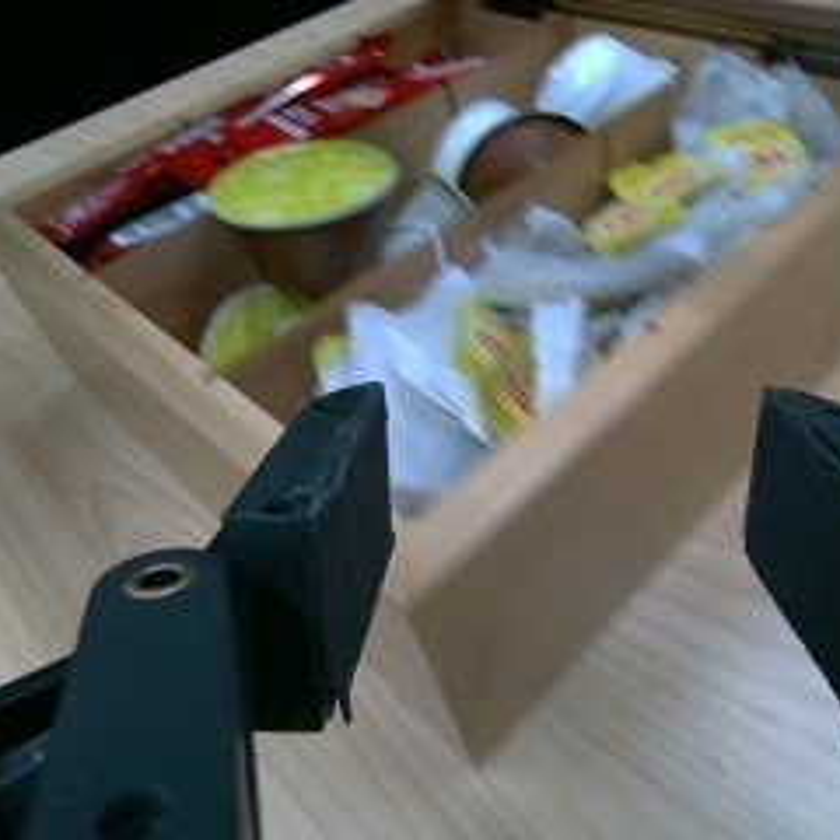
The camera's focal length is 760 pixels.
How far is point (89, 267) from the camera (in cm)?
21.8
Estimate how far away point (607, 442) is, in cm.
15.0
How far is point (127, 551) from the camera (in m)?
0.24
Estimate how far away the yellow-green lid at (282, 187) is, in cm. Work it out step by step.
True size ≈ 5.2 cm
Edge pixels: (213, 201), (398, 164)
Apparent size = √((398 − 213)² + (201 − 164)²) = 189 px
Depth = focal length × true size ÷ apparent size = 760 × 5.2 ÷ 189 = 20.9 cm
